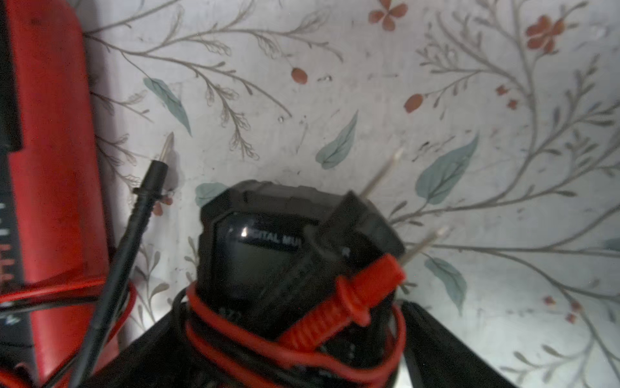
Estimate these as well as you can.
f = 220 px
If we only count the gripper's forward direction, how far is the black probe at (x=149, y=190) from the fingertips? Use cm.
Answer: 2.8 centimeters or so.
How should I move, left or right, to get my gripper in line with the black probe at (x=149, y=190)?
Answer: Should be left.
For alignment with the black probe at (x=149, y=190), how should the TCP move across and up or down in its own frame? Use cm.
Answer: Shift 7.2 centimeters left and 4.2 centimeters up.
